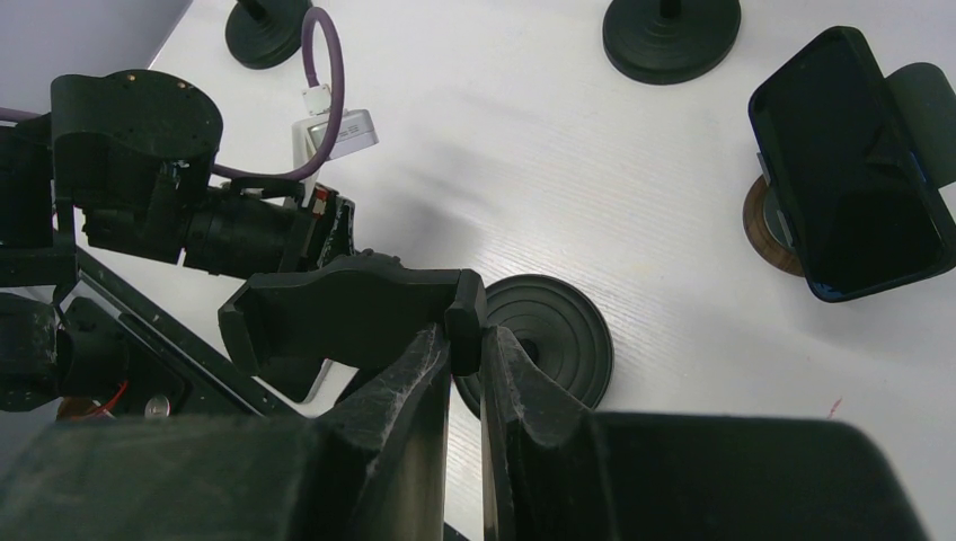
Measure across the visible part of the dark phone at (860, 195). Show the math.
True size ≈ 14.8 cm
Endpoints: (805, 47), (894, 286)
Apparent size = sqrt((894 - 805)^2 + (286 - 47)^2) = 255 px
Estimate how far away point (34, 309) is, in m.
0.403
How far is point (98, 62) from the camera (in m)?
0.622
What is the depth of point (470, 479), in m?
0.379
